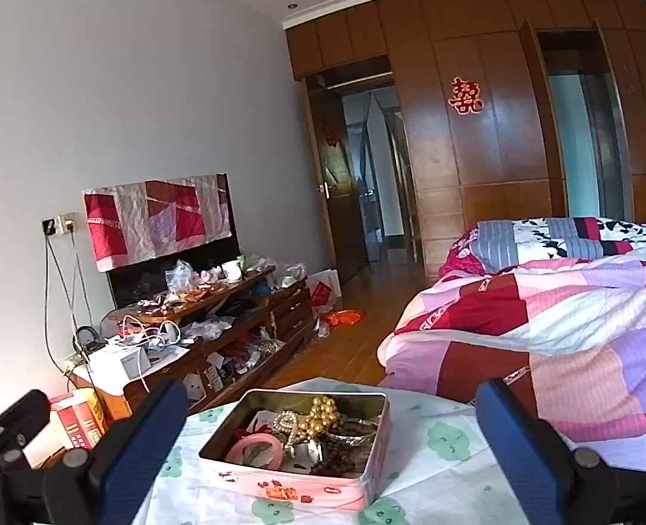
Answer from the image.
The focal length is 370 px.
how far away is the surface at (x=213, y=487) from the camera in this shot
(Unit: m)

About 0.362 meters

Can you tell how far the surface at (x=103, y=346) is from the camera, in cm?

About 137.1 centimeters

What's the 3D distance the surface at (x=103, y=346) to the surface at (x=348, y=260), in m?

About 2.673 meters

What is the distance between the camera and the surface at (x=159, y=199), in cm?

About 166.5 centimeters

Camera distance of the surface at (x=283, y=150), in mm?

About 3006 millimeters

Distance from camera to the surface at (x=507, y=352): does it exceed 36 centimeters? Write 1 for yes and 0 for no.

1

